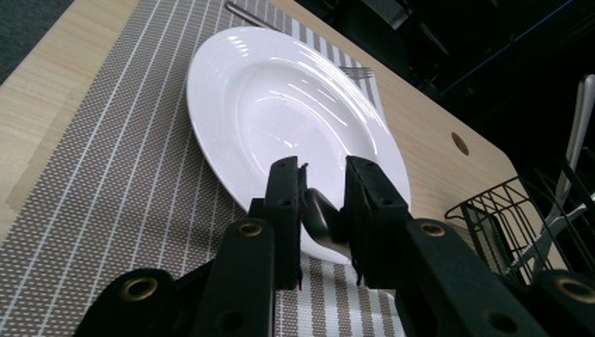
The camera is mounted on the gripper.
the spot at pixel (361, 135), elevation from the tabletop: 1 inch
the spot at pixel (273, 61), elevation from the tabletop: 1 inch
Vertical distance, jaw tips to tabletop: 4 inches
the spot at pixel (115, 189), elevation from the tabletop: 0 inches
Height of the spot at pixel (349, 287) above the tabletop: 0 inches
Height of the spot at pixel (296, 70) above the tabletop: 1 inch
